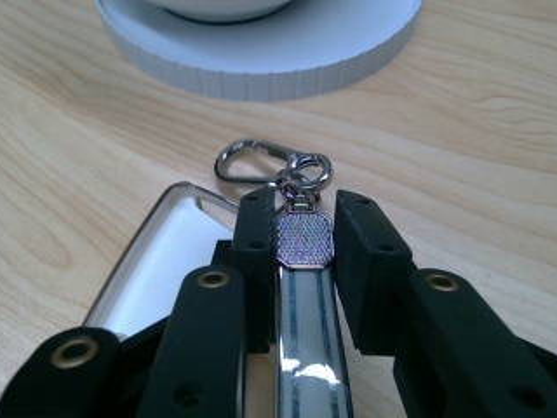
I'd like to know the distance between the lanyard @ x=303, y=288 and the surface at x=87, y=25. Use inches. Format: JSON
Answer: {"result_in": 7.1}
How do the surface at x=93, y=105 and the lanyard @ x=303, y=288 compare, which is closer to the camera? Format: JSON
Answer: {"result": "lanyard @ x=303, y=288"}
Under 8.8 inches from the camera, the surface at x=93, y=267? Format: JSON
Answer: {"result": true}
